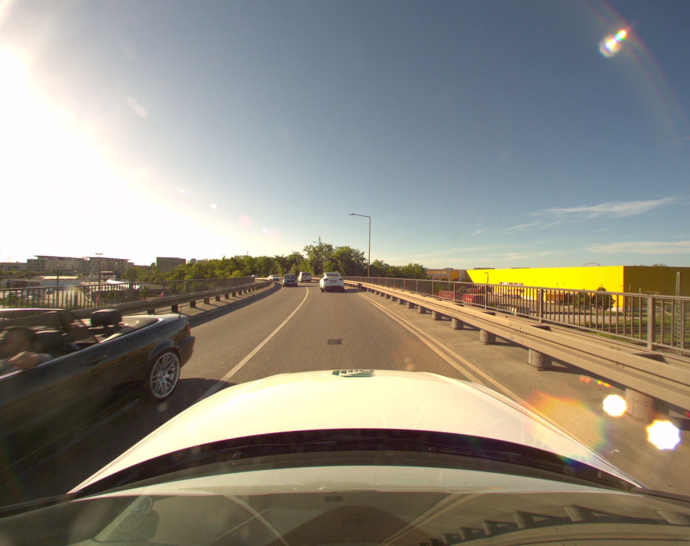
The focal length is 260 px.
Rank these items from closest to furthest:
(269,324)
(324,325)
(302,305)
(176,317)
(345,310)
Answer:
(176,317) → (324,325) → (269,324) → (345,310) → (302,305)

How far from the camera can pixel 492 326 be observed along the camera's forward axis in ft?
14.5

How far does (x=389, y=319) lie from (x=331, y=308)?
3539 millimetres

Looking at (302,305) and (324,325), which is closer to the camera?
(324,325)

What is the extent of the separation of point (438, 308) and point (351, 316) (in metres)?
3.26

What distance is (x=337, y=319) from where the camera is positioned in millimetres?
8440

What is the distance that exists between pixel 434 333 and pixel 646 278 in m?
110

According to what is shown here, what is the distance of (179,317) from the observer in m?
3.83

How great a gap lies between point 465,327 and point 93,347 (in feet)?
21.9

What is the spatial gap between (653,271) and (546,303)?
10854 cm

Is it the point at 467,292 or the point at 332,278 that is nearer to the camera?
the point at 467,292

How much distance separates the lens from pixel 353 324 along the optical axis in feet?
25.2

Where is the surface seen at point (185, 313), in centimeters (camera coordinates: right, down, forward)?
(-256, 65, 401)

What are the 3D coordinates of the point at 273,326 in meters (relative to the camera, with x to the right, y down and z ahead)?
(-2.22, 1.58, 7.47)

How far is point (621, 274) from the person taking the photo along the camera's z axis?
76599 millimetres

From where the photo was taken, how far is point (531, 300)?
760 centimetres

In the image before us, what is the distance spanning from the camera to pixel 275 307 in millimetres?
11878

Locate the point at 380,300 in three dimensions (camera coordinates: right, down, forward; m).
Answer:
(1.60, 1.48, 13.47)

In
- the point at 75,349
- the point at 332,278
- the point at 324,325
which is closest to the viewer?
the point at 75,349

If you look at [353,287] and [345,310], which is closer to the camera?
[345,310]

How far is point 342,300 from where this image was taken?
14.3m

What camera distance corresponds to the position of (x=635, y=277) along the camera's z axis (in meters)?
75.7

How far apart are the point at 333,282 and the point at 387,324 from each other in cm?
1294
